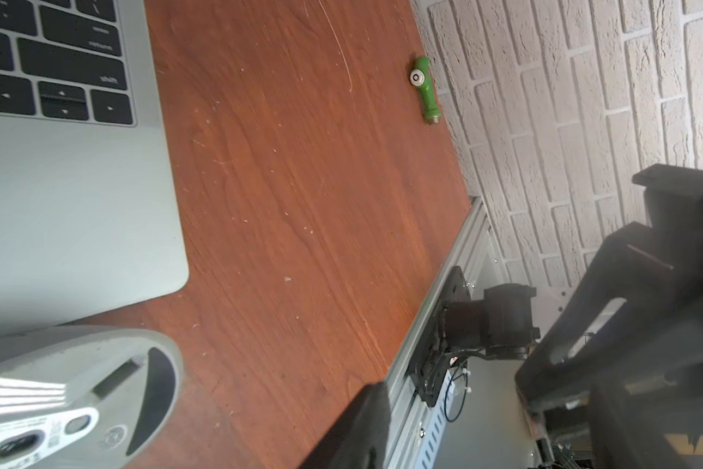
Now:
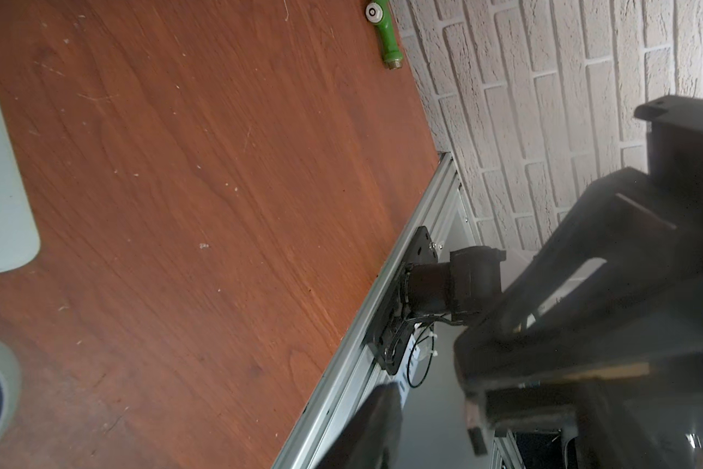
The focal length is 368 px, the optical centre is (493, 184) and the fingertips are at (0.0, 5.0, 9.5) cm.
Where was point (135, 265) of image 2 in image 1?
[242, 293]
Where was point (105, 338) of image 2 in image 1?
[220, 352]
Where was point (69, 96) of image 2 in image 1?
[208, 162]
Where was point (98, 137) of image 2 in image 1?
[223, 192]
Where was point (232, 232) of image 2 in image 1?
[308, 268]
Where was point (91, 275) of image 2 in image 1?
[214, 300]
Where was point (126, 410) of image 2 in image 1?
[231, 414]
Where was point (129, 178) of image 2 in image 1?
[241, 223]
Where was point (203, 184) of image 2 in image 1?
[289, 227]
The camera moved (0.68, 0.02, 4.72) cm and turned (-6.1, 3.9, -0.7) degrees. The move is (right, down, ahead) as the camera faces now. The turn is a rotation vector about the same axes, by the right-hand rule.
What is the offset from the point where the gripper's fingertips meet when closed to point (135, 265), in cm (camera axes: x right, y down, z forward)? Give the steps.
Match in image 1: (242, 293)
Lens distortion: small
With the camera's turn undone = (242, 293) rotated by (6.1, -3.9, 0.7) degrees = (210, 253)
Parallax in x = 210 - 135 = 75 px
Pixels from centre = 210 - 493 = -283 px
Depth = (focal length * move right - pixels from centre * move ahead) / parallax = (368 * 0.68 - (-283) * 4.72) / 75 = (250.24 - (-1335.76)) / 75 = 1586 / 75 = 21.1 cm
Right of the camera ~ -20.6 cm
Down from the camera ~ 4.3 cm
Offset = (right, down, depth) - fingertips = (-20.6, 4.3, 21.1) - (0.0, 5.0, 9.5) = (-20.6, -0.7, 11.6) cm
Would closing now pinch that exact spot? no
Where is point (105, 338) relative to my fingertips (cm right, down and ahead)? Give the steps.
Match in image 1: (220, 352)
Lens distortion: small
With the camera's turn undone = (220, 352) rotated by (6.1, -3.9, 0.7) degrees = (190, 311)
Parallax in x = 190 - 105 = 85 px
Pixels from centre = 190 - 493 = -303 px
Depth = (focal length * move right - pixels from centre * move ahead) / parallax = (368 * 0.68 - (-303) * 4.72) / 85 = (250.24 - (-1430.16)) / 85 = 1680.4 / 85 = 19.8 cm
Right of the camera ~ -21.0 cm
Down from the camera ~ 7.8 cm
Offset = (right, down, depth) - fingertips = (-21.0, 7.8, 19.8) - (0.0, 5.0, 9.5) = (-21.0, 2.8, 10.3) cm
Would closing now pinch that exact spot? no
